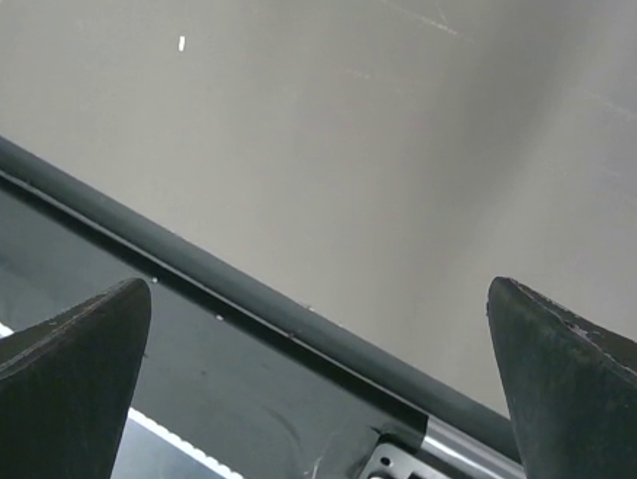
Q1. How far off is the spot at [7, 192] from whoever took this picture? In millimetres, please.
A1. 420

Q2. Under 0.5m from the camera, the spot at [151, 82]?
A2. Yes.

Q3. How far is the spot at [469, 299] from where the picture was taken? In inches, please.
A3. 12

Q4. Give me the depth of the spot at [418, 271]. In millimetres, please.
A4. 322

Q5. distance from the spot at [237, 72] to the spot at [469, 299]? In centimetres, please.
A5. 18

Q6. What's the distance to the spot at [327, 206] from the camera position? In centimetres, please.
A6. 33

